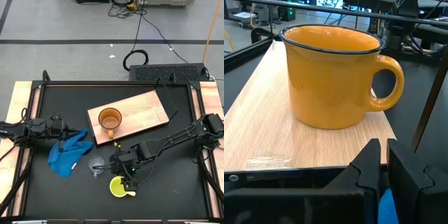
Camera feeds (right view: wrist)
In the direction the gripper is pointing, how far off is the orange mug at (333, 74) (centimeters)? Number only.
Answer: 9.6
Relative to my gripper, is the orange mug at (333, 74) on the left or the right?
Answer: left
